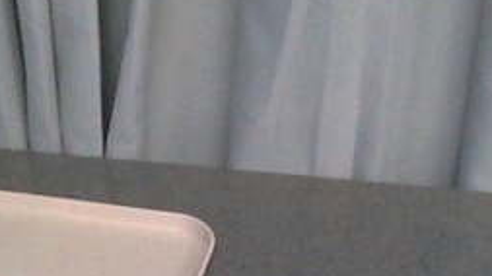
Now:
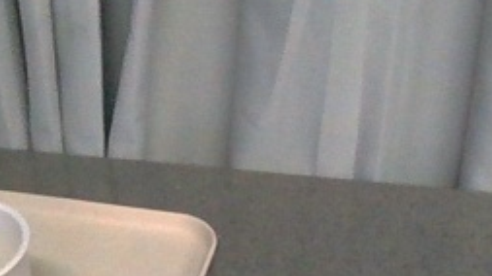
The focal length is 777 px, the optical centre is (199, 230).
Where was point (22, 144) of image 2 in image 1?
[20, 145]
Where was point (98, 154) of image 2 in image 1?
[96, 154]
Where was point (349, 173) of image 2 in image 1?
[347, 174]
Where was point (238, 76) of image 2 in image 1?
[236, 76]
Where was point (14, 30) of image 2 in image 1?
[12, 30]
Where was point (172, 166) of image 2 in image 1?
[170, 166]
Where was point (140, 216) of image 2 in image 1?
[139, 216]
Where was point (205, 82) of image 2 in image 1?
[203, 82]
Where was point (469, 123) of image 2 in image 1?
[467, 123]
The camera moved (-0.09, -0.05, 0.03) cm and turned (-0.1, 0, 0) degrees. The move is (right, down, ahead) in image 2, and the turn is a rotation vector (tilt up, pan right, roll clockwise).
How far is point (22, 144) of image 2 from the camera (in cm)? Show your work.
Match in image 1: (20, 145)
Lens distortion: small
With the camera's turn undone = (20, 145) rotated by (0.1, 0, 0) degrees = (20, 144)
Disparity in x = 20 - 22 = -2 px, too small to triangulate
Depth by eye ≈ 71.1 cm
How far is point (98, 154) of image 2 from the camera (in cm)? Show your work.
Match in image 1: (96, 154)
Lens distortion: small
With the camera's turn undone = (96, 154) rotated by (0.1, 0, 0) degrees = (96, 153)
Disparity in x = 96 - 98 = -2 px, too small to triangulate
Depth by eye ≈ 70.1 cm
